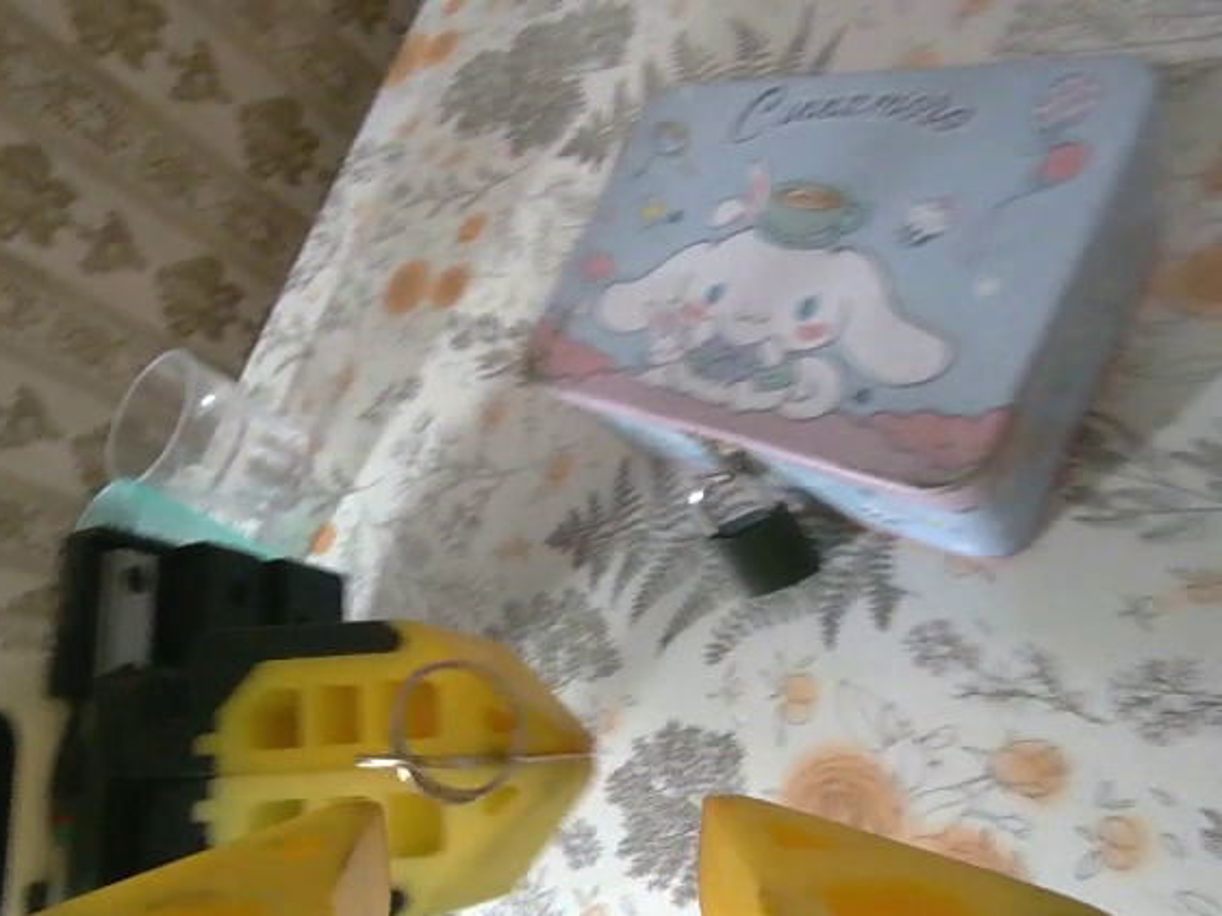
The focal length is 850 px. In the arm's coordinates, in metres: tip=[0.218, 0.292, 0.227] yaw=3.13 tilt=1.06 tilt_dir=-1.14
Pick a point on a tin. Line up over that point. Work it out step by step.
Tin: pixel (854, 263)
Spot straight below the gripper: (984, 901)
Error right in the image ≈ 0.022 m, after correcting for the viewing angle (in raw pixels, the point is left of the landing spot)
Error up in the image ≈ 0.170 m
Image right, in the arm's axes = (cos(yaw), sin(yaw)) = (cos(3.13), sin(3.13)) = (-1.000, 0.012)
Image up, in the arm's axes = (-sin(yaw), cos(yaw)) = (-0.012, -1.000)
Move = error right × image right + error up × image up = 0.022 × (-1.000, 0.012) + 0.170 × (-0.012, -1.000) = (-0.024, -0.170) m
New position = tip + move = (0.218, 0.292) + (-0.024, -0.170) = (0.194, 0.122) m
Distance to move = √((-0.024)² + (-0.170)²) = 0.172 m
Already lined up (within 0.02 m)? 0.172 ≥ 0.02, so no
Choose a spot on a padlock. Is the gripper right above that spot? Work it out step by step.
Padlock: pixel (769, 548)
Spot straight below the gripper: (984, 901)
Error right in the image ≈ -0.037 m
Error up in the image ≈ 0.115 m
Image right, in the arm's axes = (cos(yaw), sin(yaw)) = (cos(3.13), sin(3.13)) = (-1.000, 0.012)
Image up, in the arm's axes = (-sin(yaw), cos(yaw)) = (-0.012, -1.000)
Move = error right × image right + error up × image up = -0.037 × (-1.000, 0.012) + 0.115 × (-0.012, -1.000) = (0.036, -0.115) m
New position = tip + move = (0.218, 0.292) + (0.036, -0.115) = (0.254, 0.177) m
Distance to move = √(0.036² + (-0.115)²) = 0.121 m
Lined up (within 0.02 m)? 0.121 ≥ 0.02, so no
